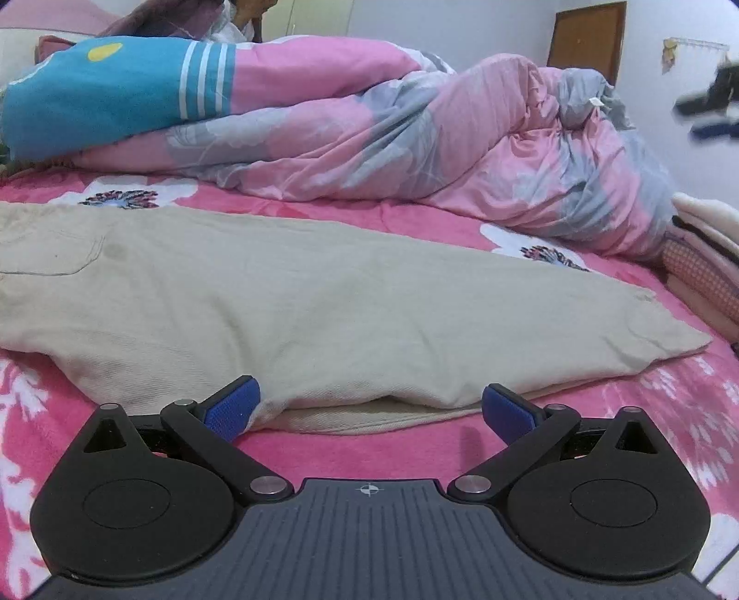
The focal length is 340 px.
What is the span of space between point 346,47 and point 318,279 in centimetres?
45.5

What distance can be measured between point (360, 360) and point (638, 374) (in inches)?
9.01

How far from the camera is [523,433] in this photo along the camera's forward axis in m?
0.099

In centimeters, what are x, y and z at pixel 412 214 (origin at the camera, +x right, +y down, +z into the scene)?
(5.6, -12.3, 45.2)

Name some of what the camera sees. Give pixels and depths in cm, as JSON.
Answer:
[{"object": "pink flowered bed sheet", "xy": [351, 453], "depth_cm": 13.5}]

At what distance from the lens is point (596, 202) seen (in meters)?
0.478

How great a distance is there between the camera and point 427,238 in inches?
15.74

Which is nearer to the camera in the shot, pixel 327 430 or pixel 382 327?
pixel 327 430

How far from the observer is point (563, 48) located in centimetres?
174.1

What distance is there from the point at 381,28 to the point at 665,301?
2.329 meters

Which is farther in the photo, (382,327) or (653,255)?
(653,255)

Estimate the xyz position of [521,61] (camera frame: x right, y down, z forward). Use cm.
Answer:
(29.0, -47.1, 49.8)

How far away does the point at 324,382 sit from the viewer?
0.153 meters

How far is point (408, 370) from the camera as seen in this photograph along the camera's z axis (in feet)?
0.575

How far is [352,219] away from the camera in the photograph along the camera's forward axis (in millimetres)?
405

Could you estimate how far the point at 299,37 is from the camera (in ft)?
1.418

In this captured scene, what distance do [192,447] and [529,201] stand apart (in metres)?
0.531
